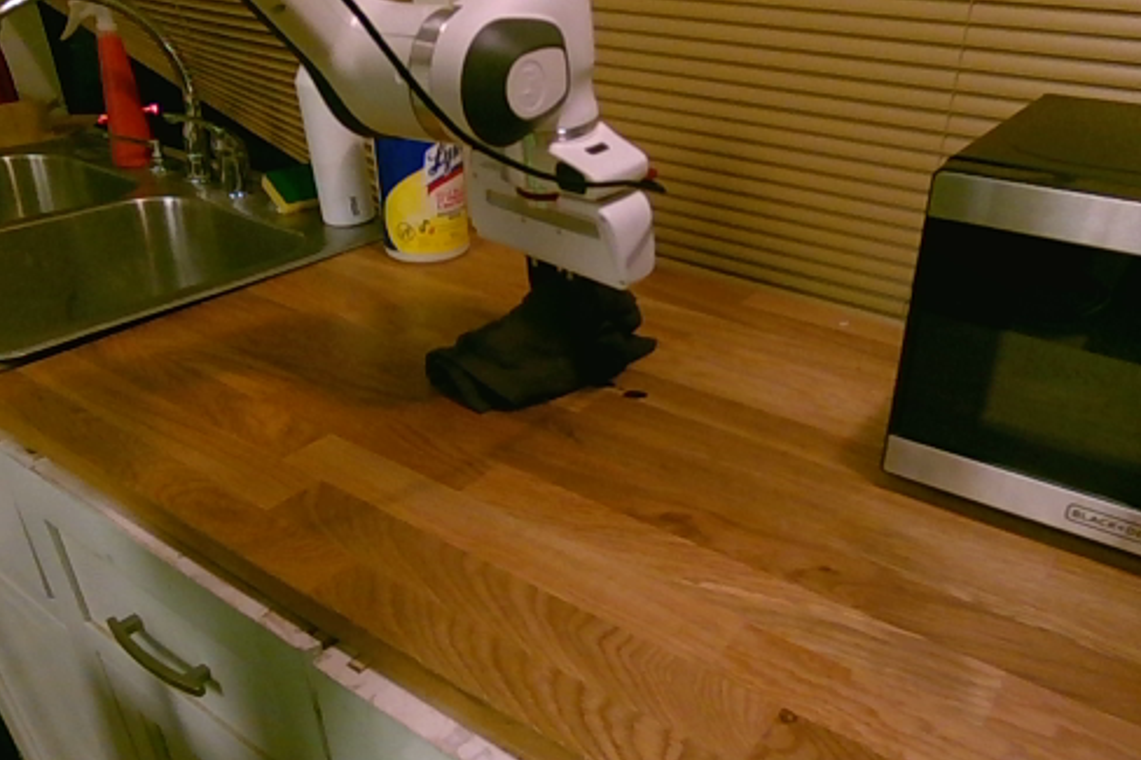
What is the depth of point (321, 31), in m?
0.63
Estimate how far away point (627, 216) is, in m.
0.72
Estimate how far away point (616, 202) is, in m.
0.72
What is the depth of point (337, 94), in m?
0.67
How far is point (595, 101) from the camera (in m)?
0.72
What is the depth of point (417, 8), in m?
0.64
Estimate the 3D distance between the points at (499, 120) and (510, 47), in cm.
4.6
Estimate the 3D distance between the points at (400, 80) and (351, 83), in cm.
4.6
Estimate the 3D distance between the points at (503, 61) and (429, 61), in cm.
5.1
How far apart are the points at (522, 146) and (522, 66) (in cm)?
10.2
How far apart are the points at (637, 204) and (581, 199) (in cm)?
4.4
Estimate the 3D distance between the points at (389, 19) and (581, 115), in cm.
15.6
